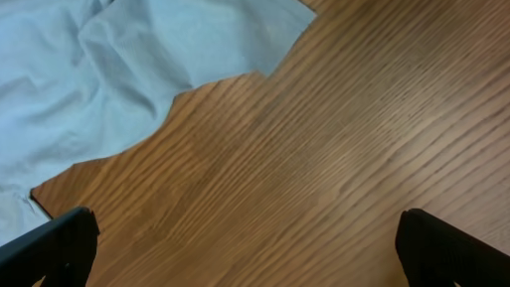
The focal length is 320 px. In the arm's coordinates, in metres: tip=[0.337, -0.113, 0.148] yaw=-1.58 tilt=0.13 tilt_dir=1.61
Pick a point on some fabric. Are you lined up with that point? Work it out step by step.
Fabric: pixel (91, 22)
Going straight down, the gripper lands at: (275, 70)
Gap right in the image ≈ -0.137 m
Gap up in the image ≈ 0.028 m
Image right, in the arm's axes = (cos(yaw), sin(yaw)) = (cos(-1.58), sin(-1.58)) = (-0.009, -1.000)
Image up, in the arm's axes = (-sin(yaw), cos(yaw)) = (1.000, -0.009)
Move = gap right × image right + gap up × image up = -0.137 × (-0.009, -1.000) + 0.028 × (1.000, -0.009) = (0.029, 0.137) m
Goal = tip + move = (0.337, -0.113) + (0.029, 0.137) = (0.366, 0.024) m
Distance to move = √(0.029² + 0.137²) = 0.140 m
Lined up (within 0.02 m)? 0.140 ≥ 0.02, so no
